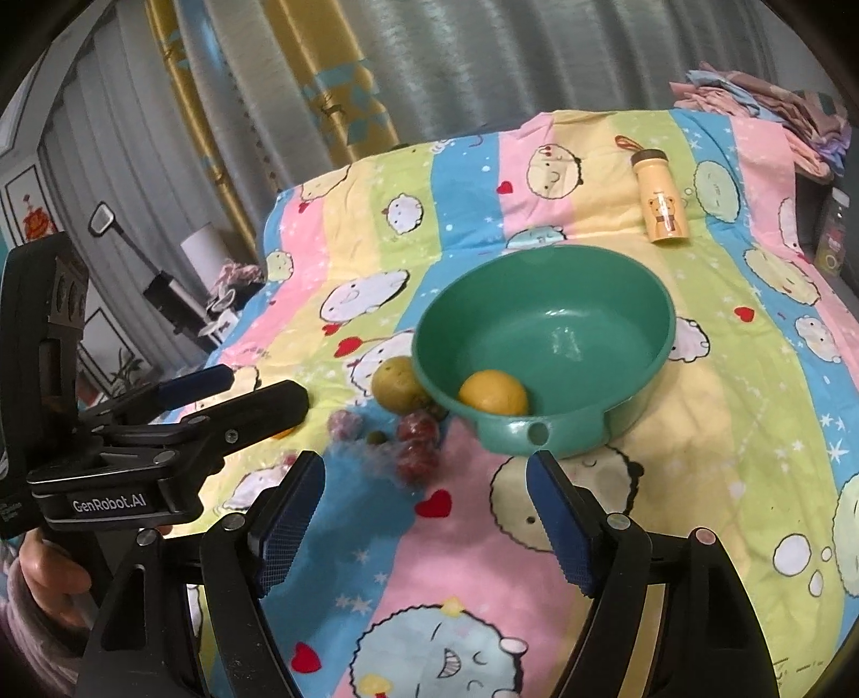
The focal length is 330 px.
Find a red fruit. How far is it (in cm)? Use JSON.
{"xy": [419, 425], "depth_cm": 26.2}
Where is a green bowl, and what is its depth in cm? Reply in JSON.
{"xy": [577, 321], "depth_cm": 30.6}
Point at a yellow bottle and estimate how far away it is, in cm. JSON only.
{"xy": [663, 209], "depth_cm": 33.2}
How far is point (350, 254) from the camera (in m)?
0.636
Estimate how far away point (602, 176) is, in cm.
40.4
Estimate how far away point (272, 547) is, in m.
0.069
